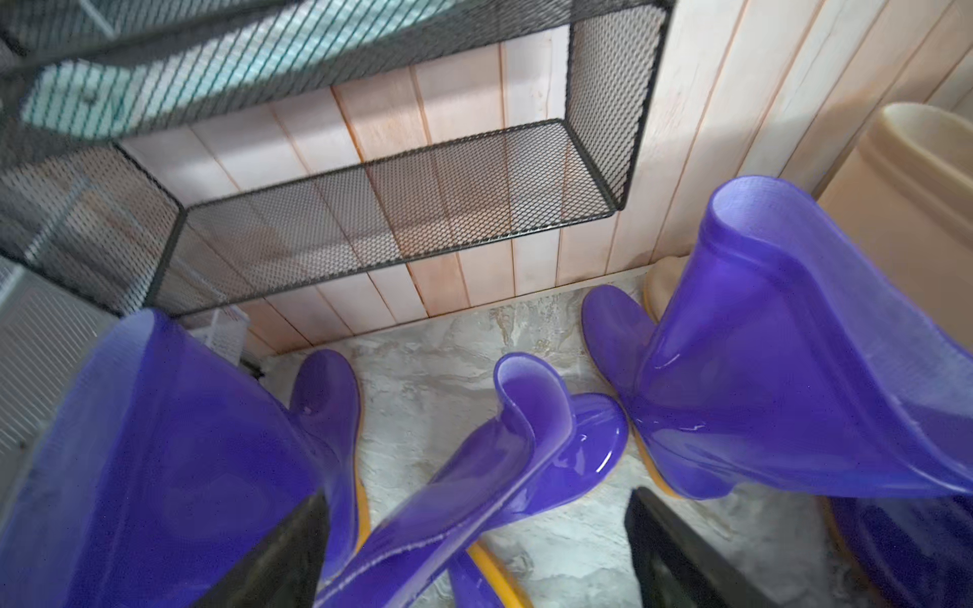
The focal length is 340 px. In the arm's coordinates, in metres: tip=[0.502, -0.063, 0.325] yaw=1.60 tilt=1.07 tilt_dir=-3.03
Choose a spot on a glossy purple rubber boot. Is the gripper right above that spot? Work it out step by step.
Glossy purple rubber boot: pixel (795, 383)
Going straight down, the gripper lands at: (523, 541)
Gap right in the picture ~ 0.149 m
Gap up in the picture ~ 0.055 m
Picture right, in the arm's axes = (cos(yaw), sin(yaw)) = (cos(1.60), sin(1.60)) = (-0.029, 1.000)
Picture up, in the arm's axes = (-sin(yaw), cos(yaw)) = (-1.000, -0.029)
Move = gap right * picture right + gap up * picture up = 0.149 * (-0.029, 1.000) + 0.055 * (-1.000, -0.029) = (-0.059, 0.147) m
Goal = tip + move = (0.502, -0.063) + (-0.059, 0.147) = (0.443, 0.084) m
Length of the move = sqrt((-0.059)**2 + 0.147**2) = 0.158 m
Lined up (within 0.02 m)? 0.158 >= 0.02, so no
